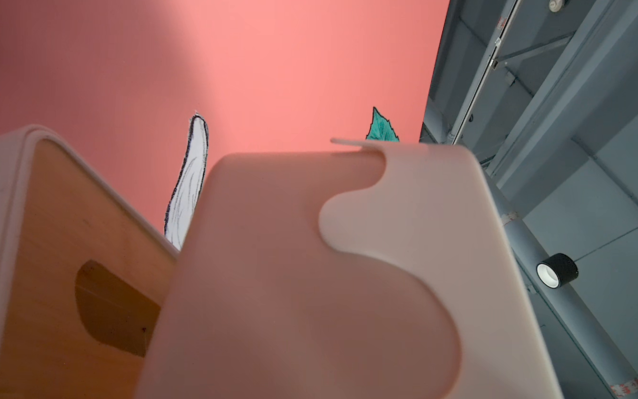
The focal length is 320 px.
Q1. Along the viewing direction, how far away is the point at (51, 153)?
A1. Estimated at 12.3 cm.

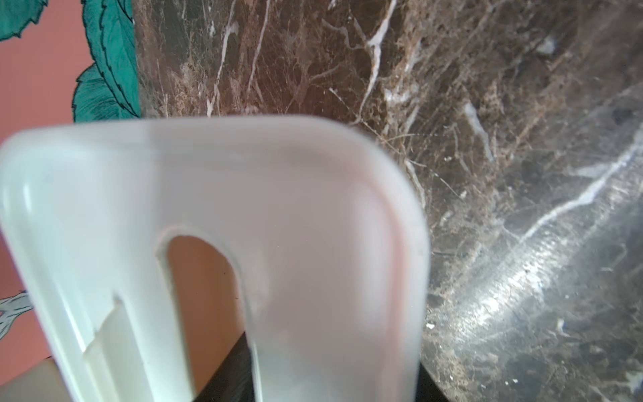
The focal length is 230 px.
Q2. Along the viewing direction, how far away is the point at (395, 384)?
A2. Estimated at 6.3 cm.

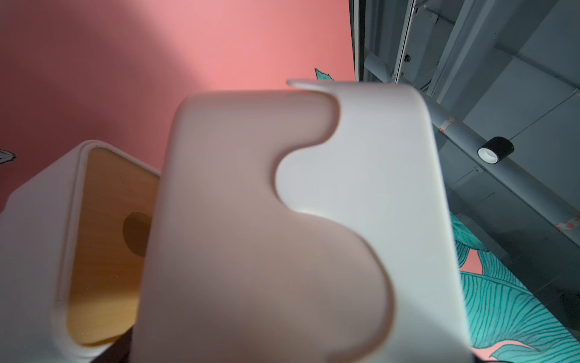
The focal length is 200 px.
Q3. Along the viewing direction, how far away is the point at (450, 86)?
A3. Estimated at 220.7 cm.

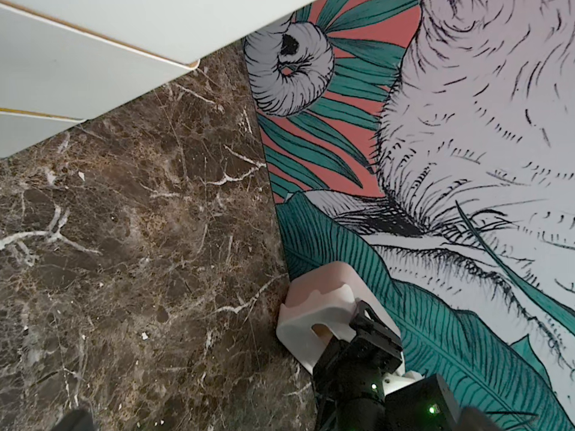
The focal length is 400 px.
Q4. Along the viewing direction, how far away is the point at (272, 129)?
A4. Estimated at 75.9 cm.

